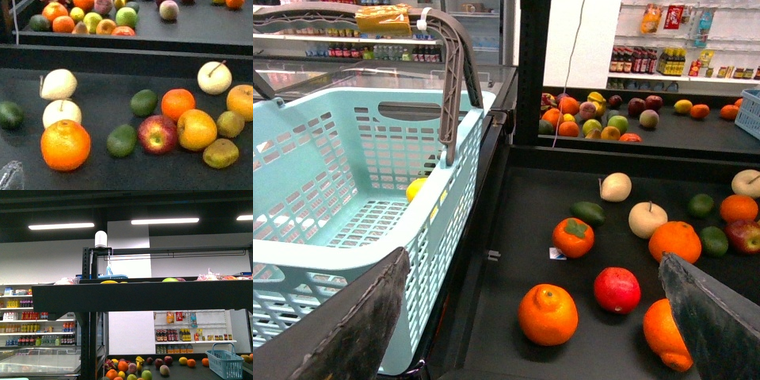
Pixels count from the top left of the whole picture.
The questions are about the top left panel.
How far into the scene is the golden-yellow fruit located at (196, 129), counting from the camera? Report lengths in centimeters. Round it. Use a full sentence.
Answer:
The distance from the camera to the golden-yellow fruit located at (196, 129) is 71 cm.
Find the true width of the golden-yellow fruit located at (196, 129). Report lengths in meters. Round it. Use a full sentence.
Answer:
Width-wise, the golden-yellow fruit located at (196, 129) comes in at 0.08 m.
